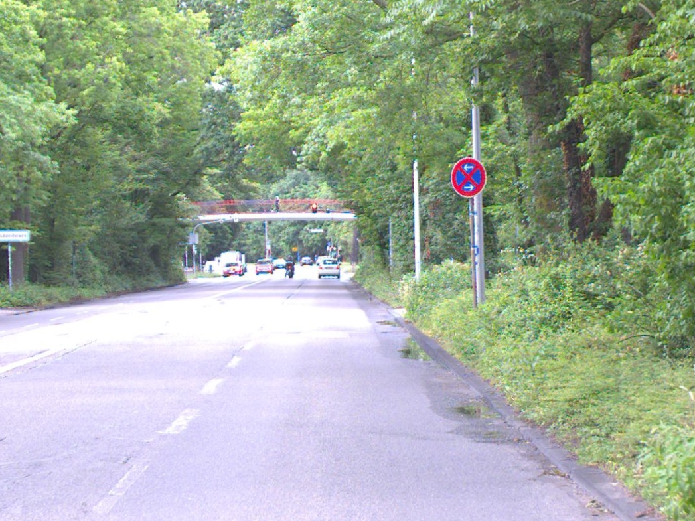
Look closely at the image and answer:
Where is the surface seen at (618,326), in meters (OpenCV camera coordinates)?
(2.92, 0.70, 24.51)

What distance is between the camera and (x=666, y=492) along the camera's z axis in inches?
513

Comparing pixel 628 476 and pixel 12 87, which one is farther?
pixel 12 87

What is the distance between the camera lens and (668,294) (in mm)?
20989

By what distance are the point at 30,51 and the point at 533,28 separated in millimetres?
30273

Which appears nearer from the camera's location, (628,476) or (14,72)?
(628,476)

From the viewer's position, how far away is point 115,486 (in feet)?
48.9

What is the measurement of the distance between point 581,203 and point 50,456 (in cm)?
1823

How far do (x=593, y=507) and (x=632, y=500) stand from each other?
1.08 ft

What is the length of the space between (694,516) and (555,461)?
19.0ft

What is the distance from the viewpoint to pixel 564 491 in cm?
1460

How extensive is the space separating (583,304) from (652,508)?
12.7m

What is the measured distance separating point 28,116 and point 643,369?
4816 cm

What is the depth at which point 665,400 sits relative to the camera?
54.3ft

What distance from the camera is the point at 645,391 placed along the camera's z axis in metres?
17.6

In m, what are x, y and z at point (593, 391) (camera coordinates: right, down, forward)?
(1.98, 1.05, 18.30)

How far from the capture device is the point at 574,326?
83.5 ft

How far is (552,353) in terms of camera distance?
21403mm

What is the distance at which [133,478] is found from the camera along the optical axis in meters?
15.4

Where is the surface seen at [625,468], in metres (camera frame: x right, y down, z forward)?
(1.85, 1.37, 15.08)
